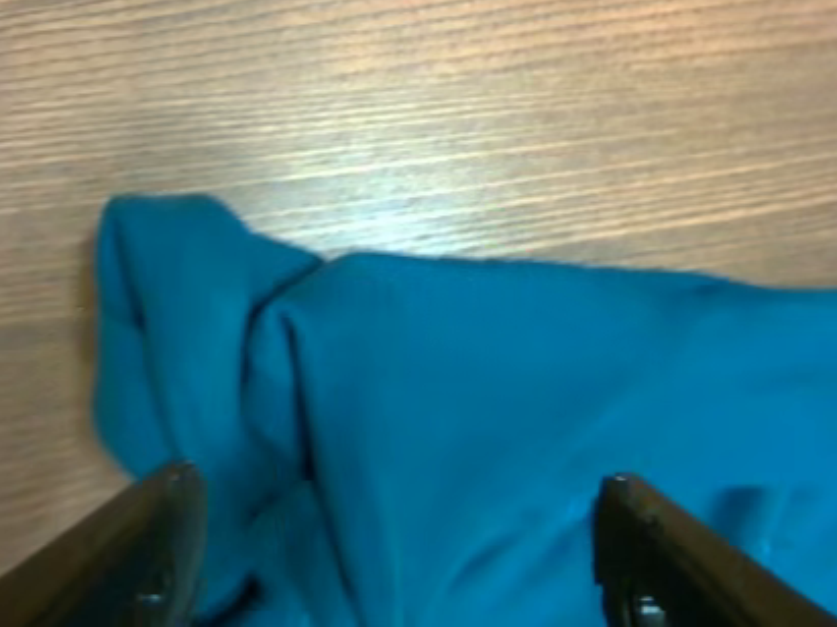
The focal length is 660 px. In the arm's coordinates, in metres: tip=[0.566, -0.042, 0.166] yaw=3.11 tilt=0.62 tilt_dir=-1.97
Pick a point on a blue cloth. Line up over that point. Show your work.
Blue cloth: pixel (406, 402)
Where the gripper would land: (298, 401)
Offset right in the image ≈ 0.041 m
Offset up in the image ≈ -0.002 m
Image right, in the arm's axes = (cos(yaw), sin(yaw)) = (cos(3.11), sin(3.11)) = (-1.000, 0.032)
Image up, in the arm's axes = (-sin(yaw), cos(yaw)) = (-0.032, -1.000)
Move = offset right × image right + offset up × image up = 0.041 × (-1.000, 0.032) + (-0.002) × (-0.032, -1.000) = (-0.041, 0.003) m
New position = tip + move = (0.566, -0.042) + (-0.041, 0.003) = (0.525, -0.039) m
Distance to move = √((-0.041)² + 0.003²) = 0.041 m
Lined up to begin with (within 0.02 m)? 0.041 ≥ 0.02, so no
